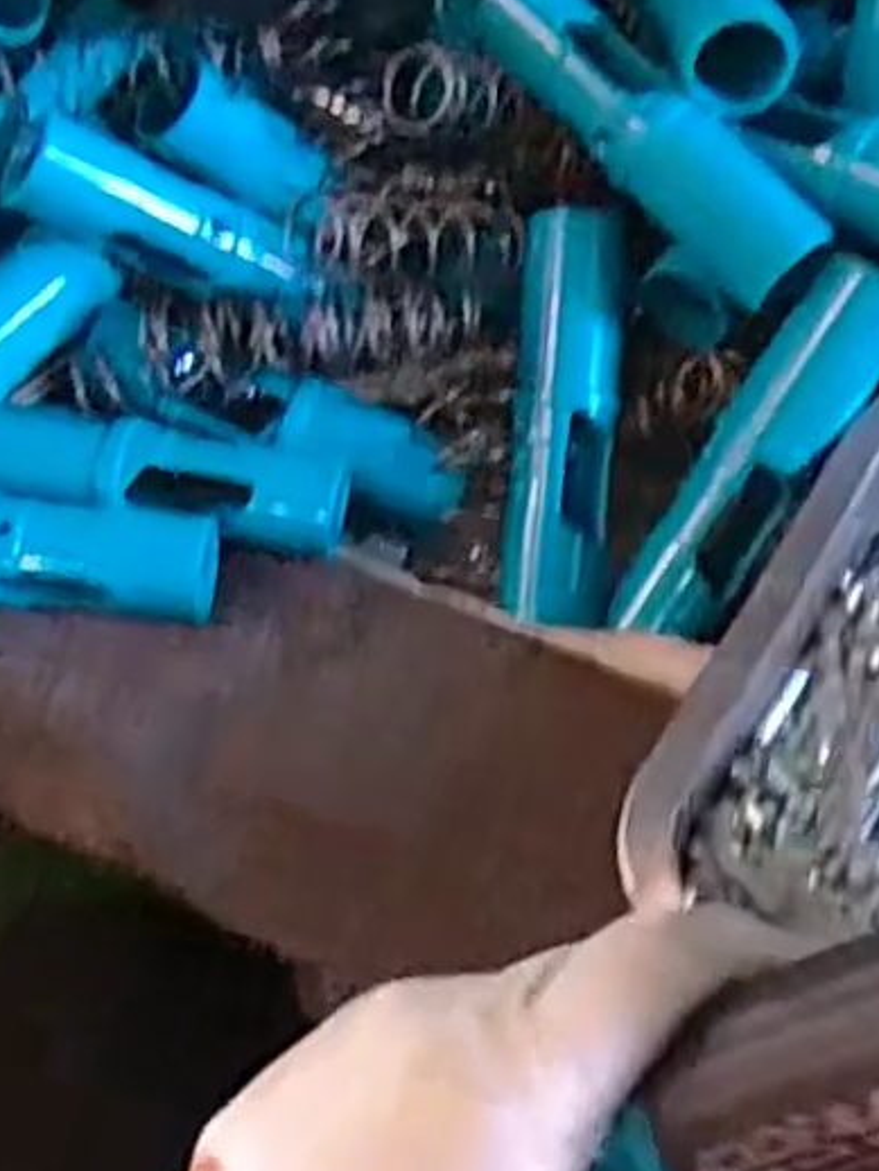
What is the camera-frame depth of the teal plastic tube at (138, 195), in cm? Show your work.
Opposite edges: (13, 153), (311, 284)
Actual size across the line of sight ≈ 9.1 cm
Size in pixels = √((311 − 13)² + (284 − 153)²) = 326 px
Focal length ≈ 1460 px
Depth = focal length × actual size ÷ size in pixels = 1460 × 9.1 ÷ 326 = 40.8 cm
